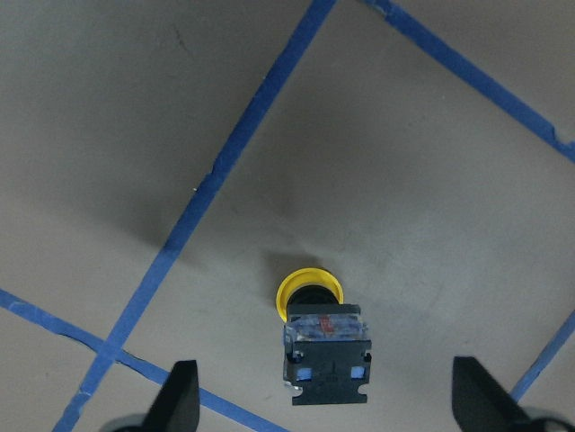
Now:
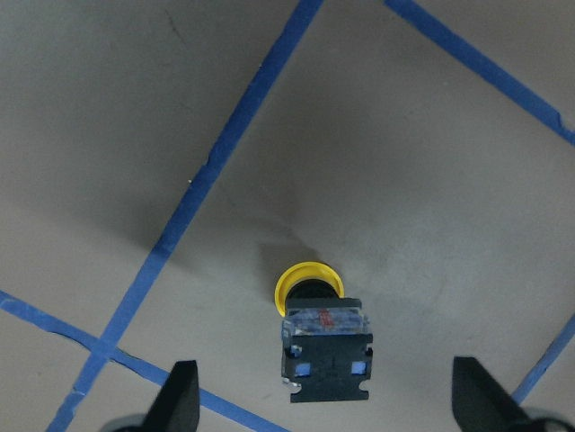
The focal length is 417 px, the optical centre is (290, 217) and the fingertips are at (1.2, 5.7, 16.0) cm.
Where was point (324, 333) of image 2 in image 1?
[325, 340]
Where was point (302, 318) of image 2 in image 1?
[303, 324]
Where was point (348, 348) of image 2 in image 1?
[347, 354]
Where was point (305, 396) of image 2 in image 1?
[306, 399]
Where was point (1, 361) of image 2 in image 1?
[9, 361]
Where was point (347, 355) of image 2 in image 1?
[346, 360]
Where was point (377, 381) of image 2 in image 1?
[376, 384]
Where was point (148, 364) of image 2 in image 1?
[153, 365]
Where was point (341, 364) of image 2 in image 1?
[341, 369]
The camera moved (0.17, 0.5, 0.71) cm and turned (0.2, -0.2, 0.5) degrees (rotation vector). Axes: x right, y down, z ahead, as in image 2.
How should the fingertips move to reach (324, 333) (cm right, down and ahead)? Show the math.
In image 1: (325, 340)
Lens distortion: small
Corrected for the turn = (325, 340) rotated by (-0.2, 0.2, -0.5) degrees = (328, 341)
Shift in y = 341 − 333 = 8 px, too small to triangulate
Depth by eye ≈ 16.6 cm
Right of the camera = (x − centre x) × depth / focal length = (324 − 290) × 16.6 / 417 = 1.4 cm
Down from the camera = (y − centre y) × depth / focal length = (333 − 217) × 16.6 / 417 = 4.6 cm
Offset = (right, down, depth) − fingertips = (1.4, 4.6, 16.6) − (1.2, 5.7, 16.0) = (0.2, -1.1, 0.6) cm
Between the fingers? maybe
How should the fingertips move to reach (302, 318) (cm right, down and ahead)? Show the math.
In image 1: (303, 324)
Lens distortion: small
Corrected for the turn = (303, 324) rotated by (-0.2, 0.2, -0.5) degrees = (305, 325)
Shift in y = 325 − 318 = 7 px, too small to triangulate
Depth by eye ≈ 17.8 cm
Right of the camera = (x − centre x) × depth / focal length = (302 − 290) × 17.8 / 417 = 0.5 cm
Down from the camera = (y − centre y) × depth / focal length = (318 − 217) × 17.8 / 417 = 4.3 cm
Offset = (right, down, depth) − fingertips = (0.5, 4.3, 17.8) − (1.2, 5.7, 16.0) = (-0.7, -1.4, 1.8) cm
Between the fingers? no
